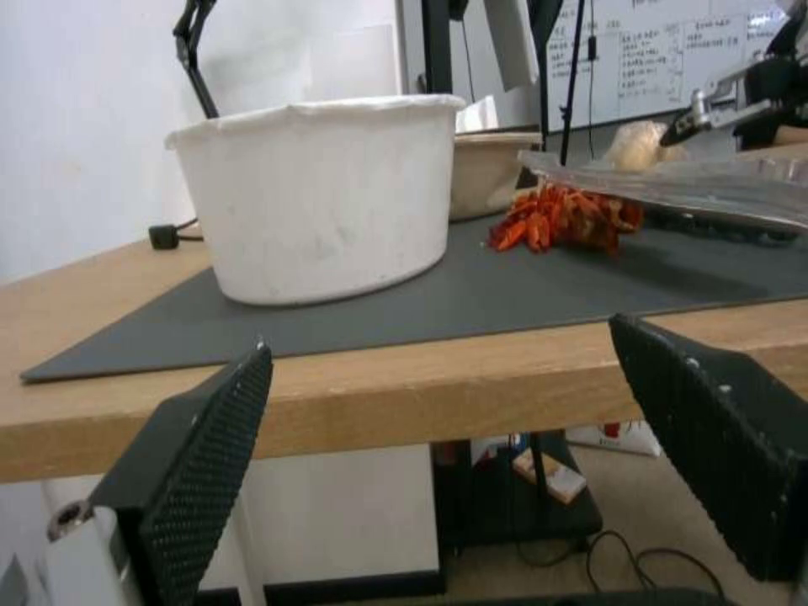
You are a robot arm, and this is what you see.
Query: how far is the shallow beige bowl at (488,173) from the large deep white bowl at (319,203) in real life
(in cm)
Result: ~26.4 centimeters
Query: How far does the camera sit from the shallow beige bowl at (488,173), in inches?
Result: ~18.1 inches
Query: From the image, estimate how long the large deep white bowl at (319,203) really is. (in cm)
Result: ~18.5 centimeters
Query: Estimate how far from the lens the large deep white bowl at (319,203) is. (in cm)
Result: ~25.0 centimeters
